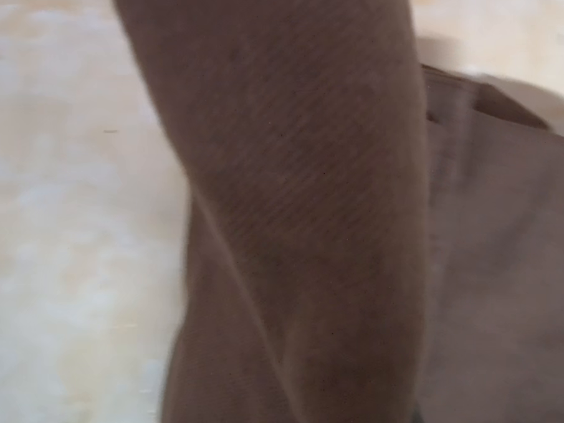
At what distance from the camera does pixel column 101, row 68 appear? I'd estimate 24.6 cm.
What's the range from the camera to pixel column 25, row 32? Somewhere near 24.6 cm.
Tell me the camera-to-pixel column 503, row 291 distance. Approximately 21.6 cm.
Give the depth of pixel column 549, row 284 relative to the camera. I'd estimate 21.6 cm.
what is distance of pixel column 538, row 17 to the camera That's 22.9 cm.
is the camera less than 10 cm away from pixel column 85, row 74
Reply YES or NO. NO
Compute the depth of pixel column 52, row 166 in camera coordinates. That's 25.4 cm.
